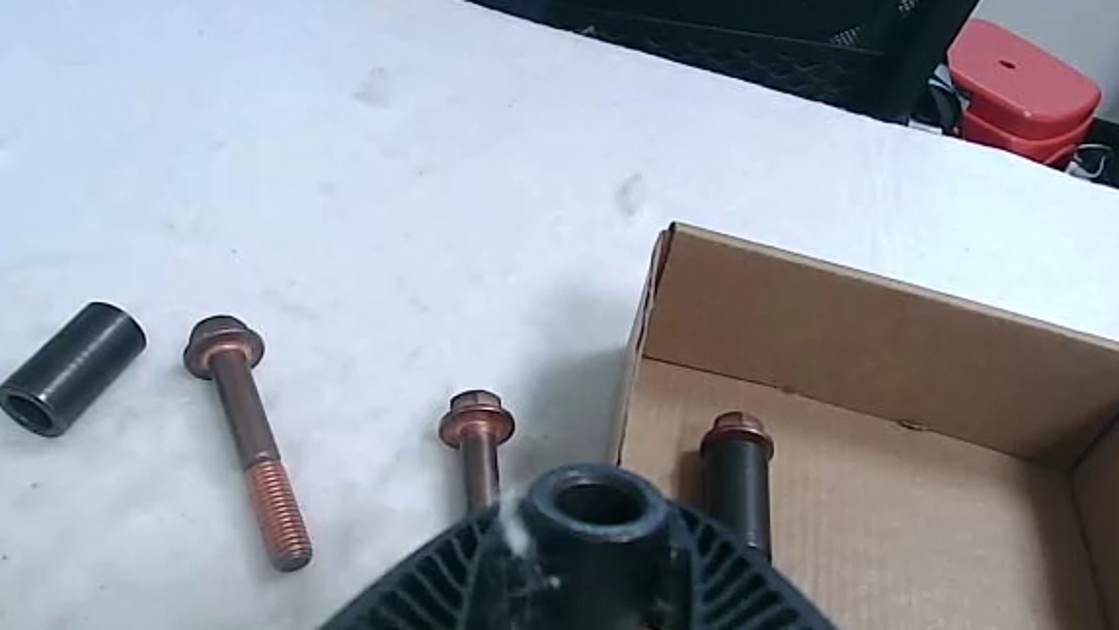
How wide is the lone sleeve at column 71, row 369 from the gripper's point of view? Tell me briefly.
Roughly 22 mm.
What is the maximum extent of the lone sleeve at column 71, row 369? Tell me briefly.
Around 43 mm long.
The lone sleeve at column 71, row 369 from the upright held sleeve at column 587, row 603, distance? Tell me briefly.
That's roughly 205 mm.
Which of these is closer to the viewer: the lone sleeve at column 71, row 369 or the upright held sleeve at column 587, row 603? Tell me briefly.
Looks like the upright held sleeve.
